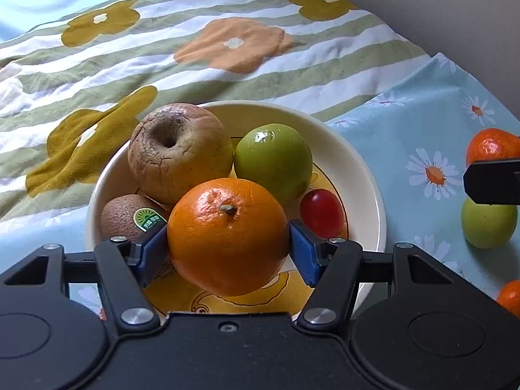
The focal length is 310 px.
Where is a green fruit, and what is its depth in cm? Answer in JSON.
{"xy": [274, 156], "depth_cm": 19.5}
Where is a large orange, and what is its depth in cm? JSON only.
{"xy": [228, 231], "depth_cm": 12.2}
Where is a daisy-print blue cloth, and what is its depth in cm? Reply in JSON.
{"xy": [412, 134], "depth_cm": 27.0}
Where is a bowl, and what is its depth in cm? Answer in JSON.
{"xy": [340, 169], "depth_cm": 22.1}
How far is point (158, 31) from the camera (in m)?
0.786
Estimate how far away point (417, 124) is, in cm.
27.8
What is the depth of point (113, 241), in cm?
10.3
